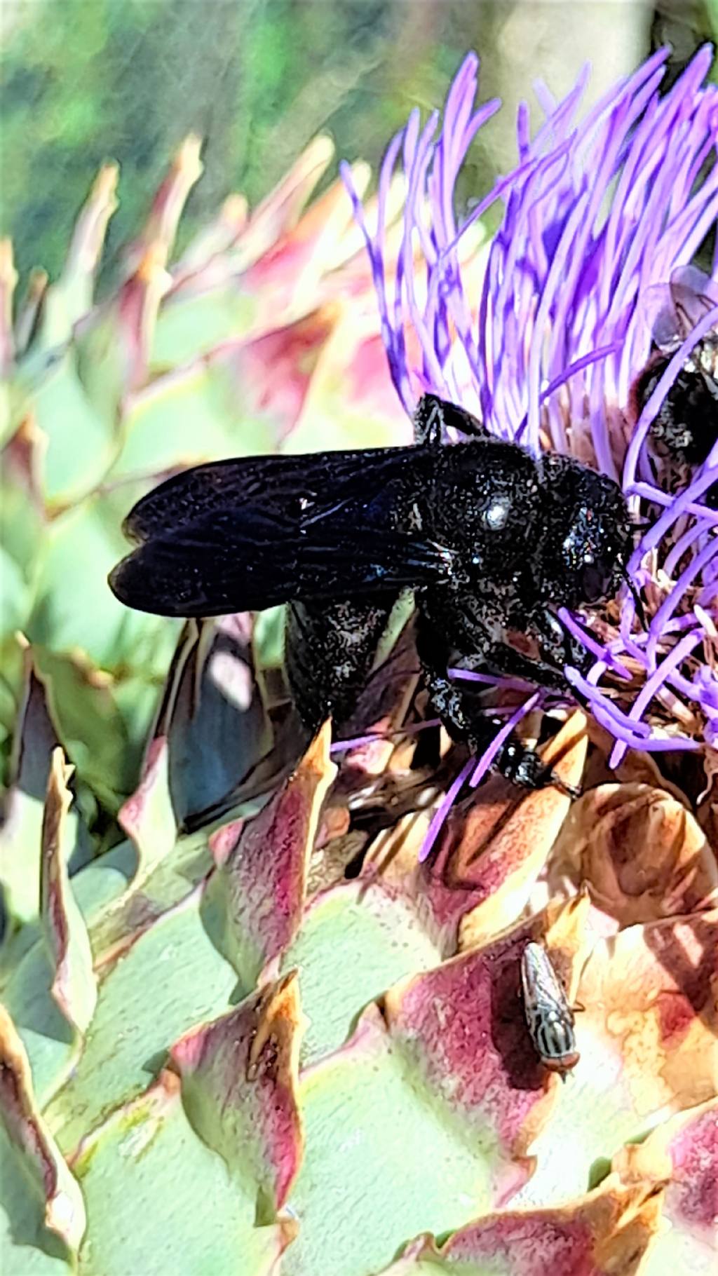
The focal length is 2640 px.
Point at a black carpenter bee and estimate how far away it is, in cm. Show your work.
Pixel: (385, 547)
Edge pixels: (129, 536), (622, 574)
Apparent size = √((622 − 129)² + (574 − 536)²) = 494 px
Physical size ≈ 2.7 cm
Distance from the camera = focal length × physical size ÷ apparent size = 2640 × 2.7 ÷ 494 = 14.4 cm
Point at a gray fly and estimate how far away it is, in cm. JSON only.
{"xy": [547, 1011], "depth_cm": 13.6}
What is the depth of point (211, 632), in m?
0.16
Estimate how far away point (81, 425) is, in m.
0.17
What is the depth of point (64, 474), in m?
0.17
